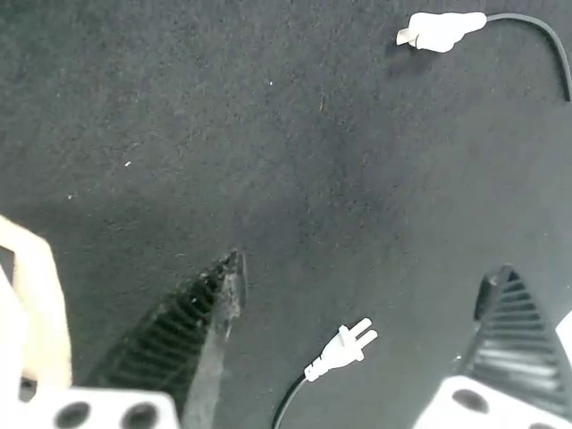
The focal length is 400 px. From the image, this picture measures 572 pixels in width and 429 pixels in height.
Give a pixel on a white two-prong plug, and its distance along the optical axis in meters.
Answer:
[344,347], 0.272 meters

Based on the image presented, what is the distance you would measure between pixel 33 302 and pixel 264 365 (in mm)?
131

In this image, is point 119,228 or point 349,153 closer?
point 119,228

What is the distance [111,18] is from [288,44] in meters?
0.071

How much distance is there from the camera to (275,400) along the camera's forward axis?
0.859 feet

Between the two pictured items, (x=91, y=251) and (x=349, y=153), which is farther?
(x=349, y=153)

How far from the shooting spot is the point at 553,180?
311 mm

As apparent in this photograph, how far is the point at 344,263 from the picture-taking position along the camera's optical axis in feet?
0.800

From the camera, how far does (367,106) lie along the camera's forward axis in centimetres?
20.8

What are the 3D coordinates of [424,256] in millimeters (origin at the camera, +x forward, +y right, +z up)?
(276, 98, -32)

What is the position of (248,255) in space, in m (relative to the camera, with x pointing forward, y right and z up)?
(0.210, -0.016, -0.024)

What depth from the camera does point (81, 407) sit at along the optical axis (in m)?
0.074

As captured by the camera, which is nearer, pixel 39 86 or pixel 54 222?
pixel 39 86

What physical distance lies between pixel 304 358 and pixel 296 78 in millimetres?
173

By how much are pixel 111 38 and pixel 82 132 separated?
35mm

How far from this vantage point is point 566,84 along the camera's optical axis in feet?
0.897

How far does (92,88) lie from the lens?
0.477ft

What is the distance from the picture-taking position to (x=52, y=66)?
0.450 ft
